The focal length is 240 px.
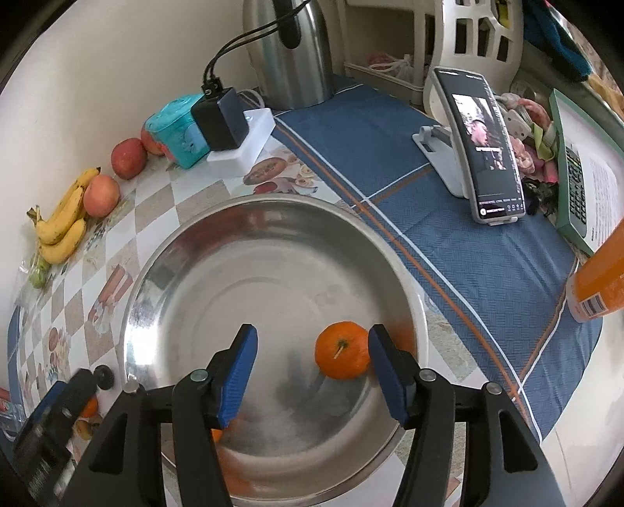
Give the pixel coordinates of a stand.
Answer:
(440, 162)

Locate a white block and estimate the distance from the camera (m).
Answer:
(234, 161), 0.235 m

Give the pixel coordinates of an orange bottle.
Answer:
(601, 281)

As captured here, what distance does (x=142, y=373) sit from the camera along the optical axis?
0.150m

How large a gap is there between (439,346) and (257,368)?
13.3 cm

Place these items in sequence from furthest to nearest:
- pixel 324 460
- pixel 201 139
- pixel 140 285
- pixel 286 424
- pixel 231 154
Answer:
pixel 201 139 > pixel 231 154 > pixel 140 285 > pixel 286 424 > pixel 324 460

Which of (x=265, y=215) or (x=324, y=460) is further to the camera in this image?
(x=265, y=215)

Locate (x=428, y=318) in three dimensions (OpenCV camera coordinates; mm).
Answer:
(86, 37, 157)

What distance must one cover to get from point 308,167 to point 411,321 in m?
0.188

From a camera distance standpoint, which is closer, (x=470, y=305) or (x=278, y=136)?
(x=470, y=305)

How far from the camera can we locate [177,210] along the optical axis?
0.246 meters

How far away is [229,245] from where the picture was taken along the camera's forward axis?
0.668 ft

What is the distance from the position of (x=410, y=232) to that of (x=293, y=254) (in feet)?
0.331

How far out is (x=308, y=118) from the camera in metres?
0.292

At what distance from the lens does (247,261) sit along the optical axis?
0.200 metres

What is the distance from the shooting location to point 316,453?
126mm

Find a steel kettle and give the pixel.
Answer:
(291, 55)

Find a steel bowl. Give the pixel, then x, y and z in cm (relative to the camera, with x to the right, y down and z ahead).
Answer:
(164, 281), at (-13.2, 1.2, 18.6)

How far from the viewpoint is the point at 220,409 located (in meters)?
0.061

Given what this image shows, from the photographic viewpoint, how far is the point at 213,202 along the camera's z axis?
0.241 meters

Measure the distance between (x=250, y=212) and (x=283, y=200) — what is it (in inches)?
1.20

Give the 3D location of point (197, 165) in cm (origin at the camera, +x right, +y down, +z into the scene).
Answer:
(-15.5, -14.1, 28.1)
